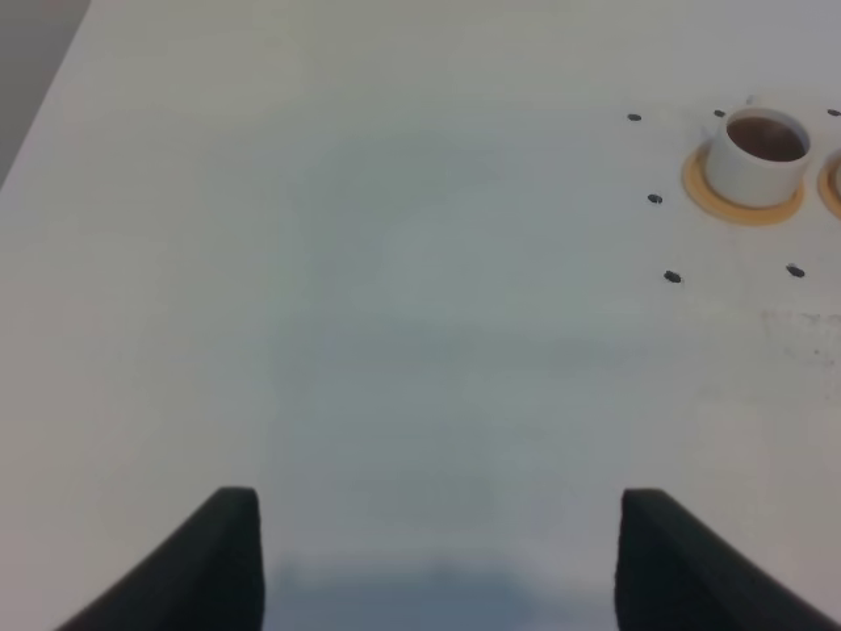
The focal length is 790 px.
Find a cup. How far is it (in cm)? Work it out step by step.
Location: (760, 150)
Edges: (742, 205), (774, 109)
Size in pixels = sqrt((774 - 742)^2 + (205 - 109)^2) = 101 px
Real size ≈ 5.6 cm
Distance = focal length * real size / size in pixels = 790 * 5.6 / 101 = 43.8 cm
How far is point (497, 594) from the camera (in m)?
0.312
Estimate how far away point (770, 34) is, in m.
0.541
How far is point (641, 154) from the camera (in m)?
0.469
